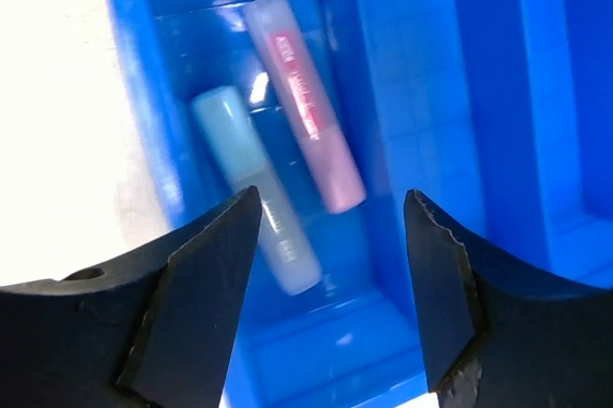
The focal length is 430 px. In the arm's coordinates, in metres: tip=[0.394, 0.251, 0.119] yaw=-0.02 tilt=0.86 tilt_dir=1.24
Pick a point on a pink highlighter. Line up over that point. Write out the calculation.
Pink highlighter: at (305, 119)
Spot straight below the gripper: (281, 169)
Offset right in the picture ~ 0.008 m
Offset up in the picture ~ 0.027 m
Picture right, in the arm's axes = (cos(yaw), sin(yaw)) = (cos(-0.02), sin(-0.02)) = (1.000, -0.020)
Picture up, in the arm's axes = (-sin(yaw), cos(yaw)) = (0.020, 1.000)
Move = offset right * picture right + offset up * picture up = 0.008 * (1.000, -0.020) + 0.027 * (0.020, 1.000) = (0.009, 0.027) m
Goal = tip + move = (0.394, 0.251) + (0.009, 0.027) = (0.403, 0.278) m
Length of the move = sqrt(0.009**2 + 0.027**2) = 0.028 m
Lined up already (within 0.02 m)? 0.028 >= 0.02, so no
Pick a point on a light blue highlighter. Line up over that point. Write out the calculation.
Light blue highlighter: at (231, 131)
Spot straight below the gripper: (281, 169)
Offset right in the picture ~ -0.027 m
Offset up in the picture ~ 0.021 m
Picture right, in the arm's axes = (cos(yaw), sin(yaw)) = (cos(-0.02), sin(-0.02)) = (1.000, -0.020)
Picture up, in the arm's axes = (-sin(yaw), cos(yaw)) = (0.020, 1.000)
Move = offset right * picture right + offset up * picture up = -0.027 * (1.000, -0.020) + 0.021 * (0.020, 1.000) = (-0.027, 0.022) m
Goal = tip + move = (0.394, 0.251) + (-0.027, 0.022) = (0.367, 0.273) m
Length of the move = sqrt((-0.027)**2 + 0.022**2) = 0.035 m
Lined up already (within 0.02 m)? 0.035 >= 0.02, so no
